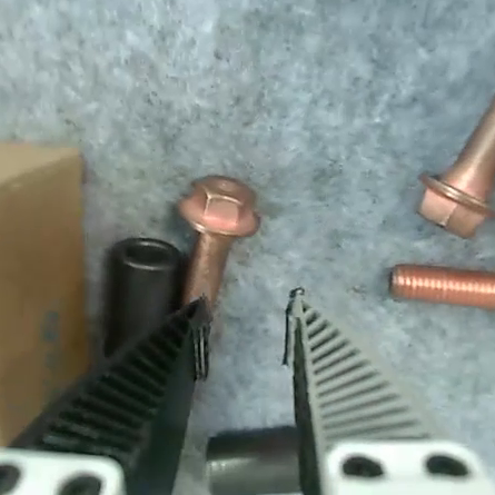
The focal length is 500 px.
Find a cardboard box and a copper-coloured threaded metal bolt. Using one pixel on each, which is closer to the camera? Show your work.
Cardboard box: at (9, 243), depth: about 9.7 cm
Copper-coloured threaded metal bolt: at (219, 207), depth: about 11.9 cm
Comparison: 9.7 < 11.9
Closer: cardboard box
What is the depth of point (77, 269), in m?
0.134
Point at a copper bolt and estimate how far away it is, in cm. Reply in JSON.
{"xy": [488, 290], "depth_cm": 12.9}
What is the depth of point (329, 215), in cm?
13.2
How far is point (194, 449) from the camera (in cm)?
16.5
